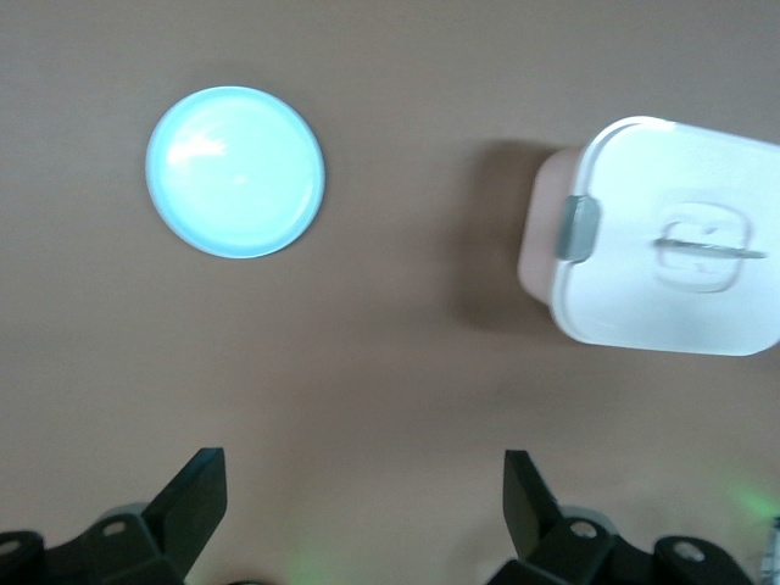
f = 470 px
- I'm about to grab the blue plate. How wide is it? (Unit: cm)
- Close to 18.8 centimeters.
